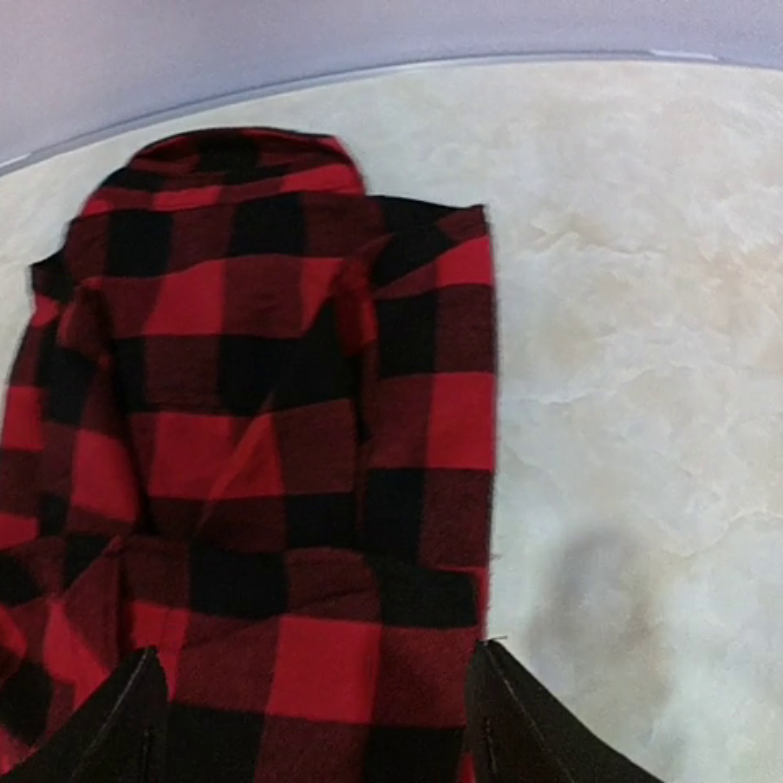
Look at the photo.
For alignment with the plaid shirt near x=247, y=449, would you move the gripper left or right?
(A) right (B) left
(B) left

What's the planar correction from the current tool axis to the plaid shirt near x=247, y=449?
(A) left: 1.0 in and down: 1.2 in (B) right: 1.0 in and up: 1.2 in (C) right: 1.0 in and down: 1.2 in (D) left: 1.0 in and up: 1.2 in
(A) left: 1.0 in and down: 1.2 in

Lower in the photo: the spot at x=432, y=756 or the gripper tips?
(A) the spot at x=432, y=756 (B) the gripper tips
(A) the spot at x=432, y=756

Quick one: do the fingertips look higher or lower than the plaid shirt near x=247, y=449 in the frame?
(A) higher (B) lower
(B) lower

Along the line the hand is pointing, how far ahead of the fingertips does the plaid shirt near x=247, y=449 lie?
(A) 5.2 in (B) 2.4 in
(A) 5.2 in

